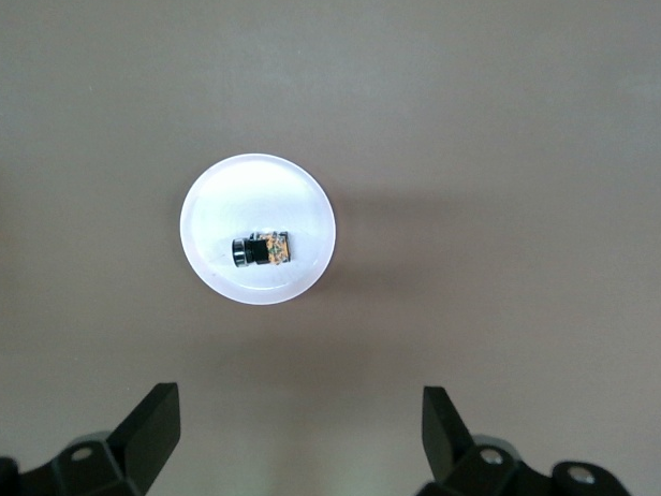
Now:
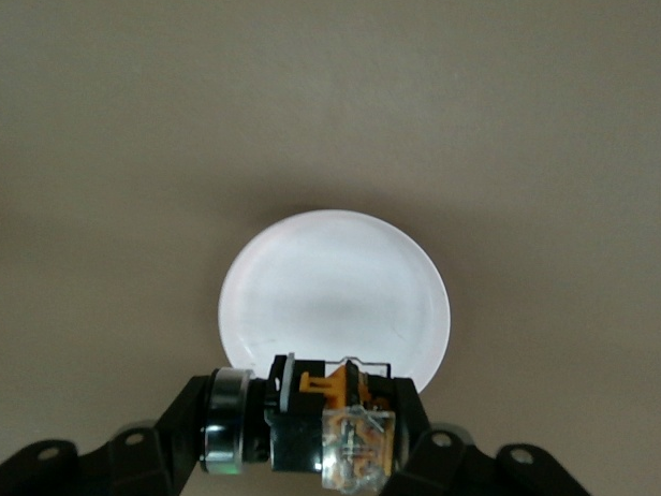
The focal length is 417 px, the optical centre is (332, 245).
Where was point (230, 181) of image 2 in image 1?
[169, 151]
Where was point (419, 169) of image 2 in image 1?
[290, 117]
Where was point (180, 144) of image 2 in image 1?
[131, 132]
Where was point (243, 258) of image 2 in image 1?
[188, 198]
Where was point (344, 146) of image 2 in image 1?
[239, 112]
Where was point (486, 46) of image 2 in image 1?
[313, 29]
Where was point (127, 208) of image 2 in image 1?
[105, 183]
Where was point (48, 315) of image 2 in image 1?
[67, 269]
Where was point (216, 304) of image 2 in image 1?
[179, 237]
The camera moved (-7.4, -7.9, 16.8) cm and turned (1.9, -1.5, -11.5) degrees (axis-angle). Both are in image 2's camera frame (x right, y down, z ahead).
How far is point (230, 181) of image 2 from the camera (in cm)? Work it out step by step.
In image 1: (169, 151)
Lens distortion: small
With the camera's turn undone = (169, 151) rotated by (-1.9, 1.5, 11.5) degrees = (203, 137)
Shift in y = 137 - 181 = -44 px
Pixels from centre = 137 - 245 = -108 px
Depth = (focal length × move down - pixels from centre × move ahead) / shift = (417 × (-7.9) - (-108) × 16.8) / (-44) = (-3294.3 - (-1814.4)) / (-44) = -1479.9 / (-44) = 33.6 cm
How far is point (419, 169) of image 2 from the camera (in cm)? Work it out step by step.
In image 1: (290, 117)
Lens distortion: small
With the camera's turn undone = (290, 117) rotated by (-1.9, 1.5, 11.5) degrees = (326, 127)
Shift in x = 326 - 419 = -93 px
Pixels from centre = 326 - 332 = -6 px
Depth = (focal length × move right - pixels from centre × move ahead) / shift = (417 × (-7.4) - (-6) × 16.8) / (-93) = (-3085.8 - (-100.8)) / (-93) = -2985 / (-93) = 32.1 cm
